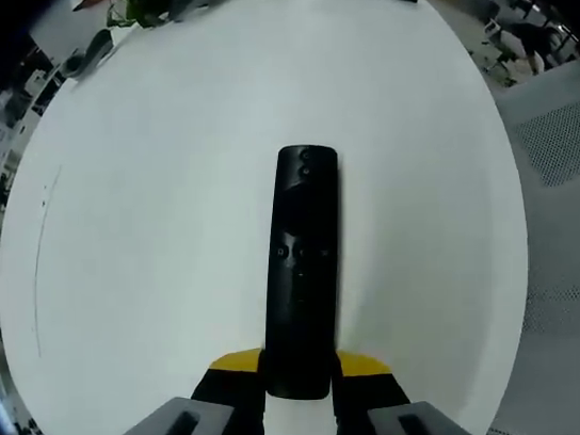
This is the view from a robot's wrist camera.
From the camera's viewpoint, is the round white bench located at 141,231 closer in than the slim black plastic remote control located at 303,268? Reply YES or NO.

NO.

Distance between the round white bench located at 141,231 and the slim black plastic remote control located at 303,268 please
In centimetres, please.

Close to 12.6 centimetres.

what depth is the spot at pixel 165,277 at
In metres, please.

It's roughly 0.134 metres from the lens.

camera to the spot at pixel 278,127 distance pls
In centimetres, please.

I'd say 15.8 centimetres.

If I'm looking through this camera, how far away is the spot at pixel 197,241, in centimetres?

13.8 centimetres, roughly.

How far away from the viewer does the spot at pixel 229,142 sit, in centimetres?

Roughly 15.8 centimetres from the viewpoint.

